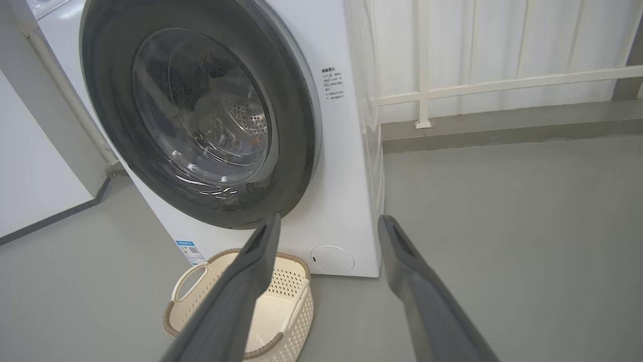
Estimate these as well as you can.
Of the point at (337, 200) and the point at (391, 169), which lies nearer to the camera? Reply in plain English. In the depth comparison of the point at (337, 200) and the point at (391, 169), the closer one is the point at (337, 200).
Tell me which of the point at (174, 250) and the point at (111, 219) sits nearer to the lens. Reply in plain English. Of the point at (174, 250) and the point at (111, 219), the lower depth value goes to the point at (174, 250).
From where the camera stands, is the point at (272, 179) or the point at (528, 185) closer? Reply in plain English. The nearer to the camera, of the point at (272, 179) and the point at (528, 185), is the point at (272, 179).
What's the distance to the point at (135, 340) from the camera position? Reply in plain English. Along the camera's viewing axis, the point at (135, 340) is 577 mm out.
